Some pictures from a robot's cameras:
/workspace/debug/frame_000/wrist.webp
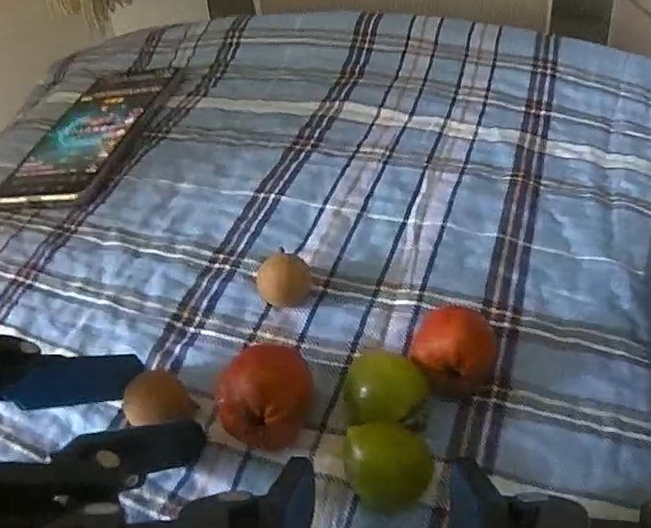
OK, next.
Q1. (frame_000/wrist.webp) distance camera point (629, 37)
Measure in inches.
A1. 19.7 inches

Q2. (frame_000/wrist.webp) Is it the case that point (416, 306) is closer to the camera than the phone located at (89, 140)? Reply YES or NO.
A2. YES

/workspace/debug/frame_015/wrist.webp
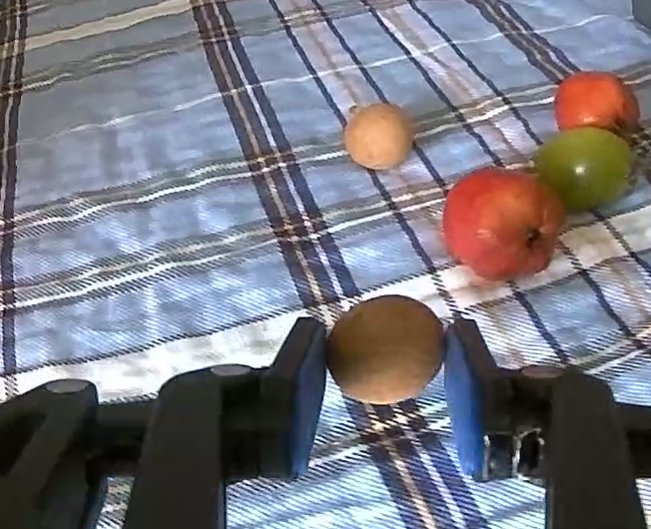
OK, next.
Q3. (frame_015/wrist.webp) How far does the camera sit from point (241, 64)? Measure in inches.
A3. 12.6 inches

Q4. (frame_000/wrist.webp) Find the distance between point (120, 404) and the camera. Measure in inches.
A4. 9.0 inches

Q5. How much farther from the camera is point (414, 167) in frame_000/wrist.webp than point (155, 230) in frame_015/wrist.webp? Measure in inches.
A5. 2.9 inches

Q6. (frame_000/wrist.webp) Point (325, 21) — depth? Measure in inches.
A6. 17.3 inches

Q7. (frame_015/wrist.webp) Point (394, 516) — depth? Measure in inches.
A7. 6.7 inches

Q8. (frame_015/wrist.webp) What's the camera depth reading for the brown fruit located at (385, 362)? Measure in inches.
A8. 5.9 inches

